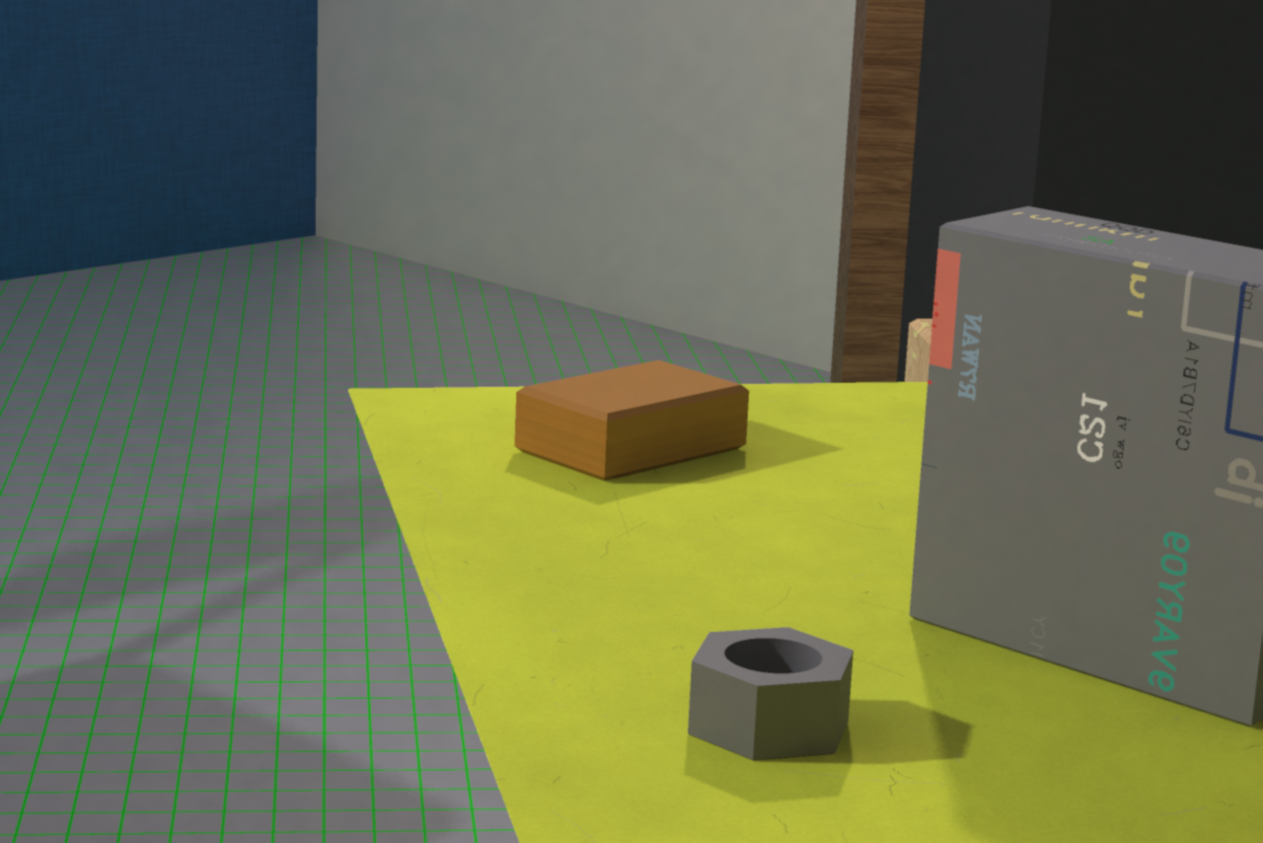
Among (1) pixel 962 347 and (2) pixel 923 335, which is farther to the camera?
(2) pixel 923 335

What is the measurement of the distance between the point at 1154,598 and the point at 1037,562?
0.025m

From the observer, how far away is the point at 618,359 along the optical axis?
153.11 inches

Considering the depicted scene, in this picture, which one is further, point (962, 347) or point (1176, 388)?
point (962, 347)

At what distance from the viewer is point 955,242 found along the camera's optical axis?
46.6cm

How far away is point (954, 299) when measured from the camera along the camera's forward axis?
468 mm

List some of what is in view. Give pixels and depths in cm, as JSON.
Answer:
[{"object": "nut", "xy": [770, 693], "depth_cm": 41.6}]

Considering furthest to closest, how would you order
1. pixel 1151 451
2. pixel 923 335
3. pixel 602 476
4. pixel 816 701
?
pixel 923 335
pixel 602 476
pixel 1151 451
pixel 816 701

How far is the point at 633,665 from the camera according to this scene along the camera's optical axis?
18.06 inches

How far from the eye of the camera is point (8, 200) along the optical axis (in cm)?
420.0

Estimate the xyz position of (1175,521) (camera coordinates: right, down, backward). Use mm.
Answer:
(97, 18, -445)

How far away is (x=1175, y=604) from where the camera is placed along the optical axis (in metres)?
0.448

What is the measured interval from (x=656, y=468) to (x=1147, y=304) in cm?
16.6

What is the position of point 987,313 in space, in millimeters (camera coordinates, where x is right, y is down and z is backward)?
(66, -20, -464)

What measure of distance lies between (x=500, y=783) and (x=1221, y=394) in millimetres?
142

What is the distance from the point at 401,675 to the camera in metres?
2.577

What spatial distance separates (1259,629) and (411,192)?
13.482 feet

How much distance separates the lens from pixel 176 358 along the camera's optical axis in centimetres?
377.6
